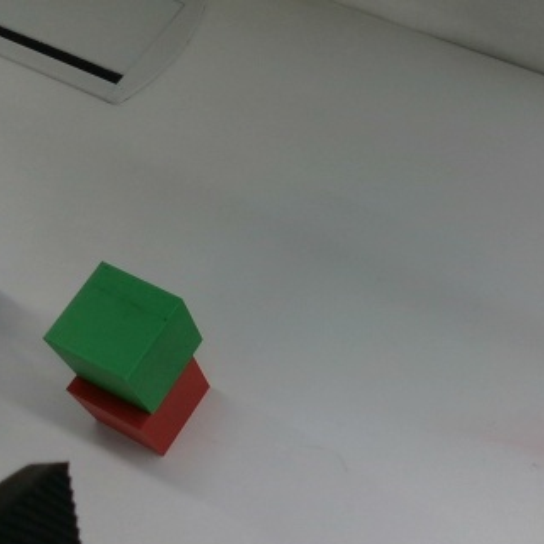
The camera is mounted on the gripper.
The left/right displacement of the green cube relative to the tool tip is 11.1 cm left.
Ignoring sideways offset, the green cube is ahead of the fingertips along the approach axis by 25.3 cm.
